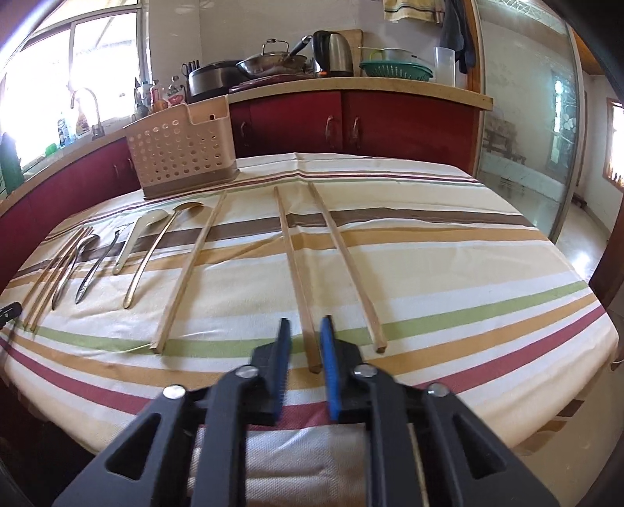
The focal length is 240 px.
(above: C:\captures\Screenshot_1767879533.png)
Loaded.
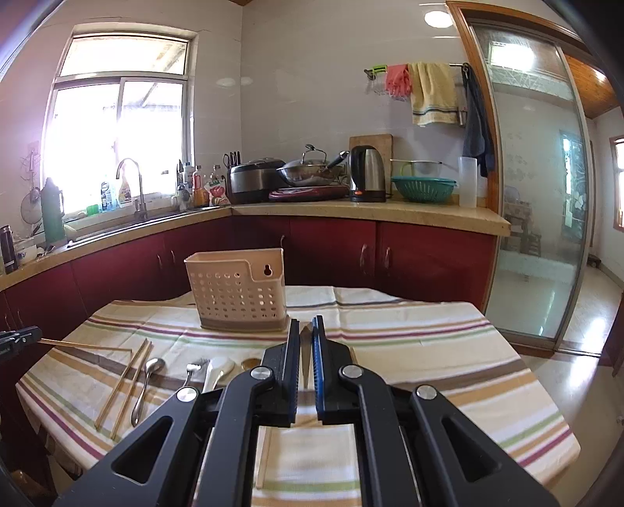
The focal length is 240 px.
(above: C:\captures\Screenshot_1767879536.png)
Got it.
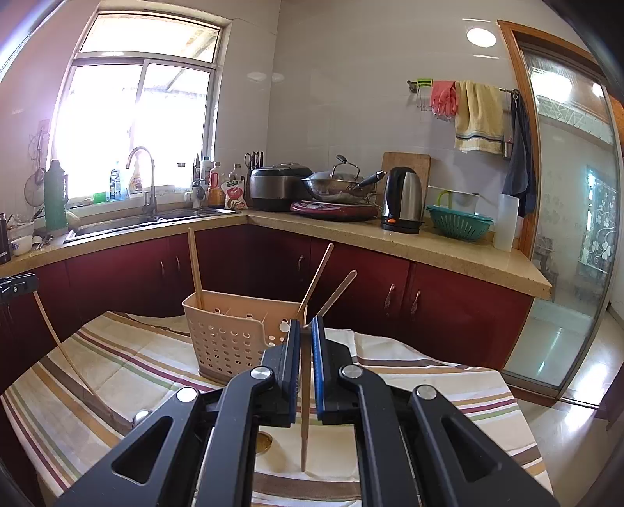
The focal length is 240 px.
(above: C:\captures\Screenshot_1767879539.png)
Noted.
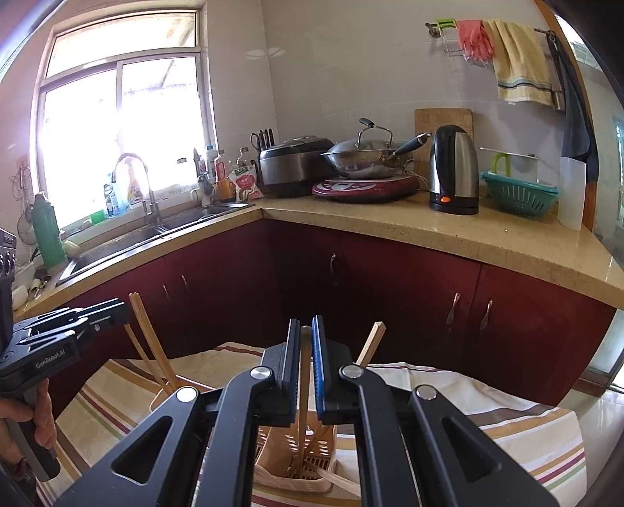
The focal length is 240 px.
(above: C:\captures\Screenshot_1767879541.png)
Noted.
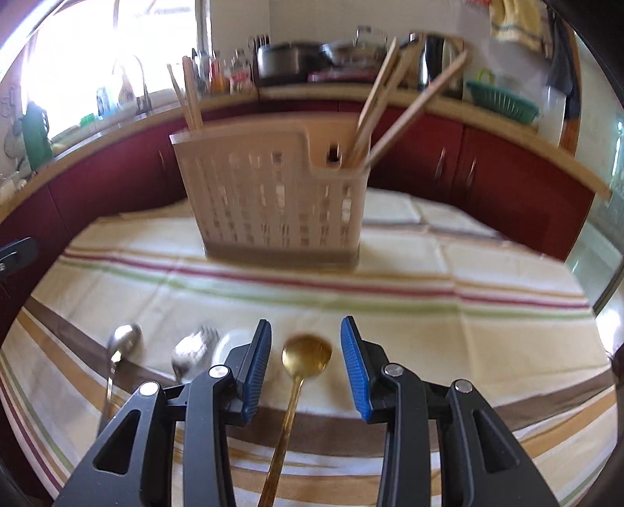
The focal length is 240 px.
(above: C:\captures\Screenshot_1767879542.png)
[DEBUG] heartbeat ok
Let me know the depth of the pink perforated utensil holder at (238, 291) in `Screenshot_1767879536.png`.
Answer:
about 41.1 centimetres
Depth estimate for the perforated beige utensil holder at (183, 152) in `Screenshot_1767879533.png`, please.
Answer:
about 30.5 centimetres
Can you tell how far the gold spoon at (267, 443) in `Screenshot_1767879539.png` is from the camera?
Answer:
about 25.4 centimetres
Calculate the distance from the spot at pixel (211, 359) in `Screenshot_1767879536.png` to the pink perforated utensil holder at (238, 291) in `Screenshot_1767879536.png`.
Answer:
about 13.0 centimetres
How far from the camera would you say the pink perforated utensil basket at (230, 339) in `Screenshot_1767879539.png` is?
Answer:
about 31.9 centimetres
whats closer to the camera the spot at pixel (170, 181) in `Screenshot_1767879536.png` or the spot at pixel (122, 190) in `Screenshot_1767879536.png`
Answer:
the spot at pixel (122, 190) in `Screenshot_1767879536.png`
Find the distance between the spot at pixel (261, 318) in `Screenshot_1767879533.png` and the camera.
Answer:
about 13.7 centimetres
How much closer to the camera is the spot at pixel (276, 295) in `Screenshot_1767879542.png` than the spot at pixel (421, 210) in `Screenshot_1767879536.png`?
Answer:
40.3 centimetres
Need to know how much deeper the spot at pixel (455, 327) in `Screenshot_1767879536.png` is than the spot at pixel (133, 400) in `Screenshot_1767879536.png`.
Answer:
about 14.5 centimetres
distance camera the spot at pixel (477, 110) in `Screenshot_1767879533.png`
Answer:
about 37.8 centimetres
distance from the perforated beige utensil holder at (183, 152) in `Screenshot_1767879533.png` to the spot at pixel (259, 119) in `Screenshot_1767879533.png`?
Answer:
about 52.6 centimetres
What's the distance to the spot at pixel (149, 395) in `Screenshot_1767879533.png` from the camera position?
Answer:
about 9.5 centimetres
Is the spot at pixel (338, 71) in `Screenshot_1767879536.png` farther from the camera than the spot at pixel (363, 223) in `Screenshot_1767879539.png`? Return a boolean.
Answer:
true
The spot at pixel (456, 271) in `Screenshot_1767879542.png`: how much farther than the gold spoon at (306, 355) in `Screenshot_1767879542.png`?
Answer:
about 6.8 centimetres
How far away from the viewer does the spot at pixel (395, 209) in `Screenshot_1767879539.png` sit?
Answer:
about 74.2 centimetres
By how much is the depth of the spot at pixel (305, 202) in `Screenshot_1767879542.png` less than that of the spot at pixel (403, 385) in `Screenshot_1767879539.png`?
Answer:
16.7 centimetres
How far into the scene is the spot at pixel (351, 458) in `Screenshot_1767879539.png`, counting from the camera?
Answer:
about 23.4 centimetres
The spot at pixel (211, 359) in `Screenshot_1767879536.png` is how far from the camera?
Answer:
about 35.7 centimetres
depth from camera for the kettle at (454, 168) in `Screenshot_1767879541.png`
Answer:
about 45.4 centimetres
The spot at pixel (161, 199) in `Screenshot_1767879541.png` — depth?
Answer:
about 103.7 centimetres
